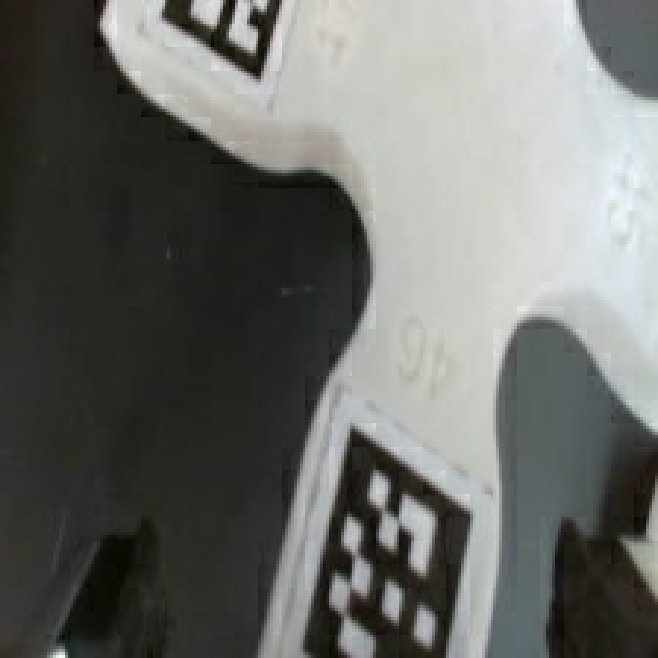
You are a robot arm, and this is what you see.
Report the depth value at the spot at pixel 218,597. It's roughly 0.127 m from the lens.
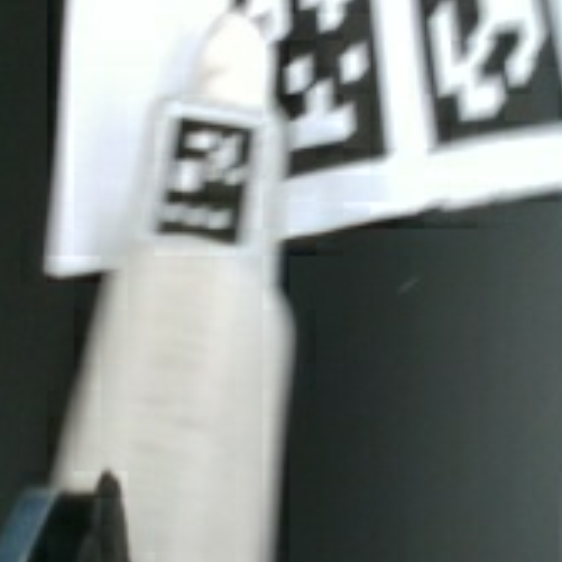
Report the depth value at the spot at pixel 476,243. It's roughly 0.154 m from the lens.
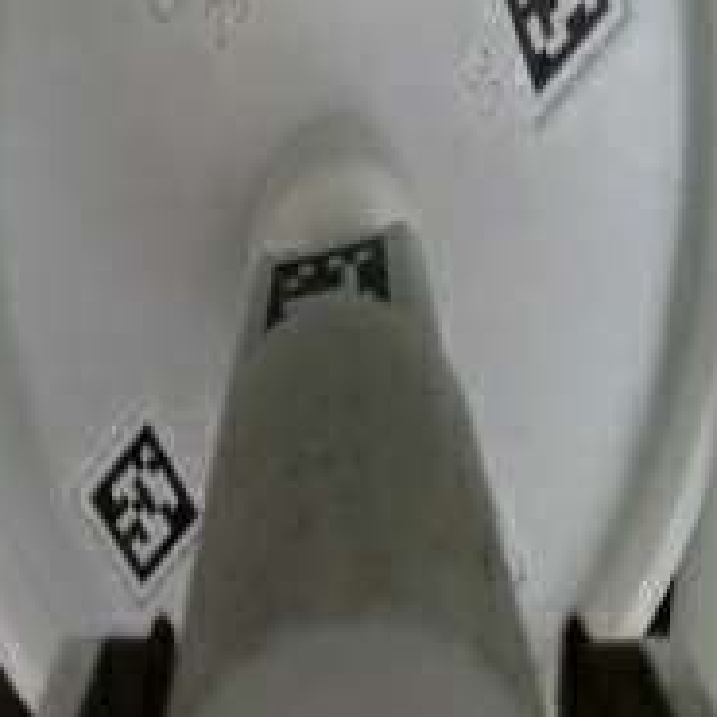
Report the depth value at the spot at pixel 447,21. It's roughly 0.148 m from the lens.
